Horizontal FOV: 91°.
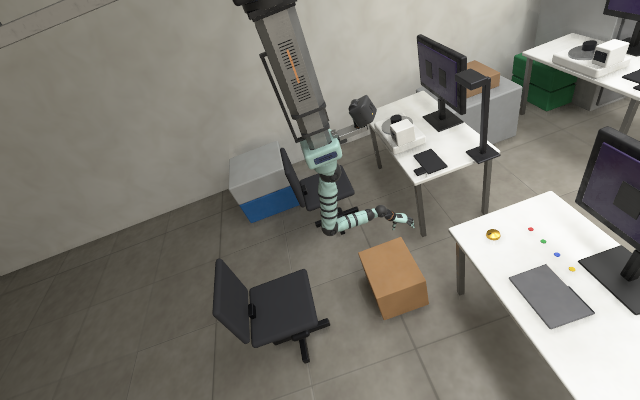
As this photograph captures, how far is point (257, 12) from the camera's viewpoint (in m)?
1.035

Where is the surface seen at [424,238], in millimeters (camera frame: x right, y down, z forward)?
(969, 357, 2928)

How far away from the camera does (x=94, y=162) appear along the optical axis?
3.853 metres

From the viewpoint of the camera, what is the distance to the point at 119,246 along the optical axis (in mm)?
4276

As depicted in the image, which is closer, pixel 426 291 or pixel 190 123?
pixel 426 291

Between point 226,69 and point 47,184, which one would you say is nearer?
point 226,69

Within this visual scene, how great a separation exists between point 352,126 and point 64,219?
458.1 cm

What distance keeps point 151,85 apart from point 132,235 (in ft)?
6.926

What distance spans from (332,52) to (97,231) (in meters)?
4.027

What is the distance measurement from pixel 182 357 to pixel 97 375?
2.886 ft

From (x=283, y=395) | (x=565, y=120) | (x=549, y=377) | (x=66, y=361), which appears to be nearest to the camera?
(x=549, y=377)

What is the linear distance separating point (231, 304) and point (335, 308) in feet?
3.249

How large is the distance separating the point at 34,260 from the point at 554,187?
6.580 m

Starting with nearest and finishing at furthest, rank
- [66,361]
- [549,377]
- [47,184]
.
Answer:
[549,377], [66,361], [47,184]

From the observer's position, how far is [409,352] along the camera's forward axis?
7.458ft

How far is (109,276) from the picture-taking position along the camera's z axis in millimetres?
3884

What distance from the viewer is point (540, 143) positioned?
334.8 centimetres

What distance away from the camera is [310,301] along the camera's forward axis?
2213mm

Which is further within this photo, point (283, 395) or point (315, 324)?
point (283, 395)

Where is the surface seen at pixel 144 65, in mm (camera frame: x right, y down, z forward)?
(-1845, -1414, 3319)

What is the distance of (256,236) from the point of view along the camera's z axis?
3.618m

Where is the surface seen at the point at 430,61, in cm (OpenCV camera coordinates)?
(91.5, -114.7, 261.5)

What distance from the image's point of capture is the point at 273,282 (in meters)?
2.422
